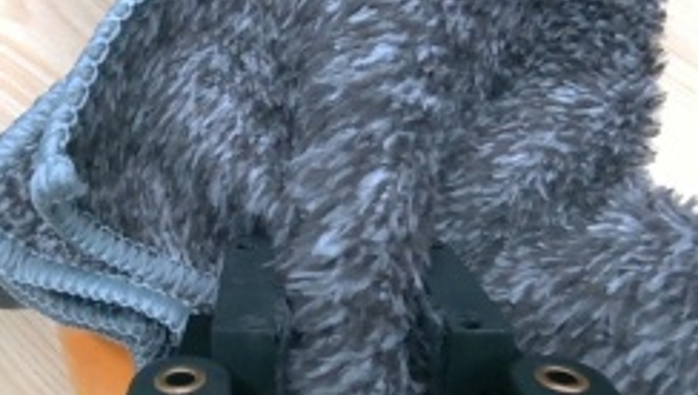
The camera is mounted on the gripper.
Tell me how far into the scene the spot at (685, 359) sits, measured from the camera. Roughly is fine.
~0.11 metres
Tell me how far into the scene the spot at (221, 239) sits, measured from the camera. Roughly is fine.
~0.09 metres
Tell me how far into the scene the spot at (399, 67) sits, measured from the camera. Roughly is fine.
~0.10 metres
